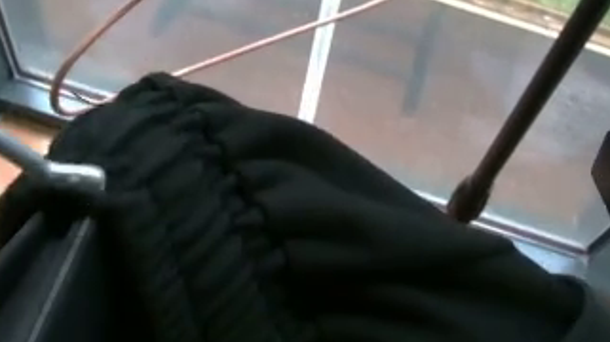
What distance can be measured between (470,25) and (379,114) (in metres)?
0.329

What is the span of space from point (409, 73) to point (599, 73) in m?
0.346

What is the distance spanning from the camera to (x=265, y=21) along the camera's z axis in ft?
4.041

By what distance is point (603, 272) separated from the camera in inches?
53.16

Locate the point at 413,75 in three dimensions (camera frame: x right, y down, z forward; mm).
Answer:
(215, -190, 1213)

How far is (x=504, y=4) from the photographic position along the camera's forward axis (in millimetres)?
1010

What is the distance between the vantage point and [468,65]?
3.763 feet

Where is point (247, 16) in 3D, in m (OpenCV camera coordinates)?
(-0.111, -0.307, 1.231)

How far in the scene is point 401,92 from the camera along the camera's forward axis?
1.265 metres

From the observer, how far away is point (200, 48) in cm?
134.4

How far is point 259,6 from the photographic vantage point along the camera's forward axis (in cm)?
120.3

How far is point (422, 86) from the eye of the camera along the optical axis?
1228 millimetres

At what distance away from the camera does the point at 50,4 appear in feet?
4.441

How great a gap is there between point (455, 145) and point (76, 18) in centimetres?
87.4

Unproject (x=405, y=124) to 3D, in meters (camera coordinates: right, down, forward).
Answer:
(0.220, -0.101, 1.336)

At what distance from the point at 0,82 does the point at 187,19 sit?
1.843ft
